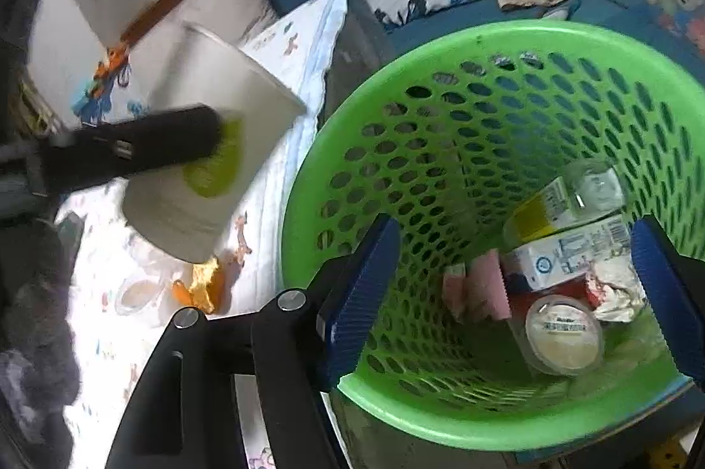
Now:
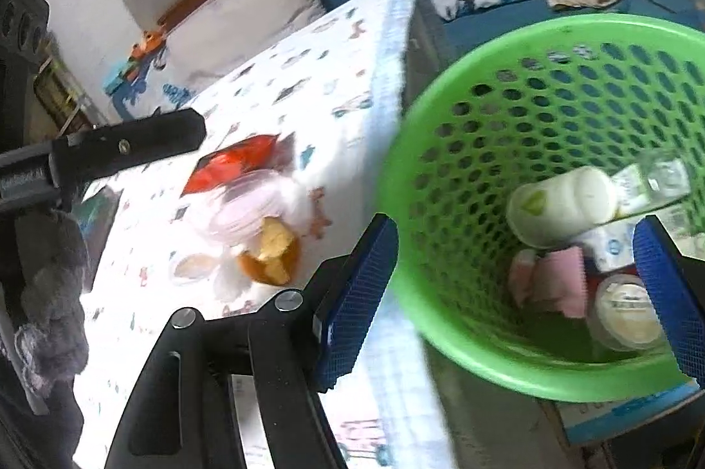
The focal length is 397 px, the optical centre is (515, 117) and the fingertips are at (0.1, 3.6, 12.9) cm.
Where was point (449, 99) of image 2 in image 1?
[360, 120]
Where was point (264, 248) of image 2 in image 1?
[196, 276]
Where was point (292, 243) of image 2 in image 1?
[217, 272]
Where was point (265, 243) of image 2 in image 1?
[196, 271]
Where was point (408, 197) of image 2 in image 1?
[316, 226]
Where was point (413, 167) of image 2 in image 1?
[322, 193]
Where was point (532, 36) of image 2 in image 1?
[444, 48]
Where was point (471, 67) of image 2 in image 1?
[381, 85]
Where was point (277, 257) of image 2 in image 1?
[204, 286]
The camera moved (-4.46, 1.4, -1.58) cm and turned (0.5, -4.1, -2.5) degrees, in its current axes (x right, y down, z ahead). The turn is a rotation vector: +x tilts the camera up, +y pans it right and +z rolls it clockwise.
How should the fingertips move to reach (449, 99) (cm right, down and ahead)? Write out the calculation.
Match in image 1: (360, 120)
Lens distortion: too large to triangulate
Depth ≈ 29.4 cm
Right of the camera = (x − centre x) × depth / focal length = (449 − 515) × 29.4 / 397 = -4.9 cm
Down from the camera = (y − centre y) × depth / focal length = (99 − 117) × 29.4 / 397 = -1.3 cm
Offset = (right, down, depth) − fingertips = (-4.9, -1.3, 29.4) − (0.1, 3.6, 12.9) = (-5.0, -4.9, 16.5) cm
Would closing now pinch that exact spot? no
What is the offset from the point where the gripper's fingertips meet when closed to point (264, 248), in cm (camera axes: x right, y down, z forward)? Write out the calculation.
Match in image 1: (196, 276)
Lens distortion: too large to triangulate
Depth ≈ 22.7 cm
Right of the camera ≈ -17.7 cm
Down from the camera ≈ 9.2 cm
Offset = (right, down, depth) − fingertips = (-17.7, 9.2, 22.7) − (0.1, 3.6, 12.9) = (-17.8, 5.6, 9.8) cm
Would closing now pinch that exact spot? no
